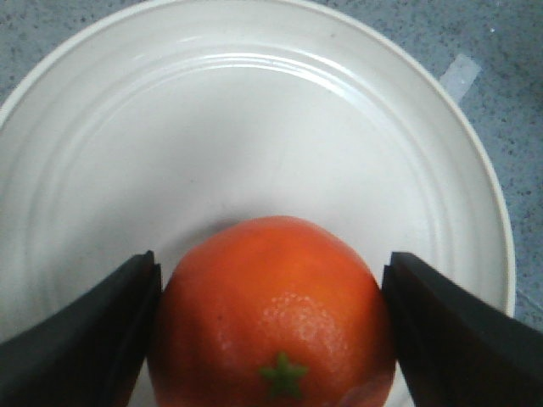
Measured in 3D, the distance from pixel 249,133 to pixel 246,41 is 4.0 cm.
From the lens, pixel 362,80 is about 19.4 cm away.
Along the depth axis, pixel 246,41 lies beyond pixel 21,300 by 3.5 cm.
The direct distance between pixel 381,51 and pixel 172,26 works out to 9.0 cm.
